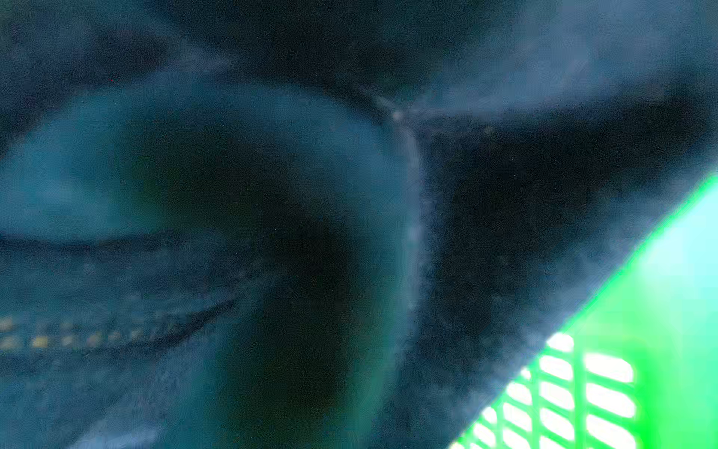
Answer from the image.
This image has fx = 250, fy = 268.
camera-nearest of the spot at pixel [319, 429] and the spot at pixel [340, 431]: spot at pixel [340, 431]
the spot at pixel [338, 398] camera range (cm): 9
lens-to-spot at pixel [336, 400] distance (cm): 9
dist the spot at pixel [319, 429] to the spot at pixel [336, 400] (cm): 1
